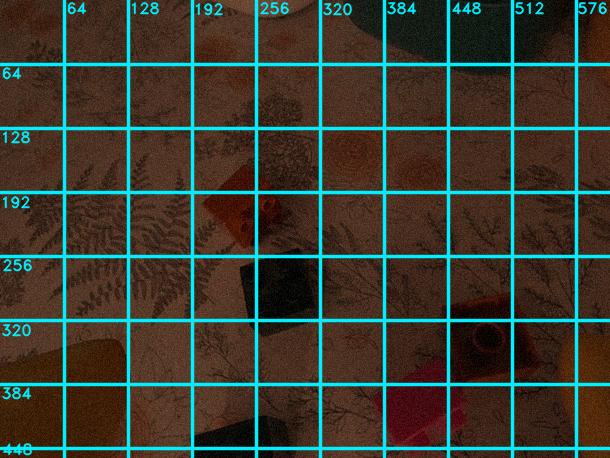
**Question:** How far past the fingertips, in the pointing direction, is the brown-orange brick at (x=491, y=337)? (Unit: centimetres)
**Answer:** 7.7

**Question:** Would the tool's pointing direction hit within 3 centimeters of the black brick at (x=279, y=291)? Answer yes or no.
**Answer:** no

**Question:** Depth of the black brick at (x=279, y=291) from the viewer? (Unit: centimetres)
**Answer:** 21.7

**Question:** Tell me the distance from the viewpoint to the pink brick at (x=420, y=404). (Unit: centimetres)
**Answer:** 17.2

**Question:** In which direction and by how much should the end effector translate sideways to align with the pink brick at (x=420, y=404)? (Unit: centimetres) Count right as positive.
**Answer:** 3.0

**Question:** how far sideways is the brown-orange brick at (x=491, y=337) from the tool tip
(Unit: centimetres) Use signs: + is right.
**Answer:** 6.4

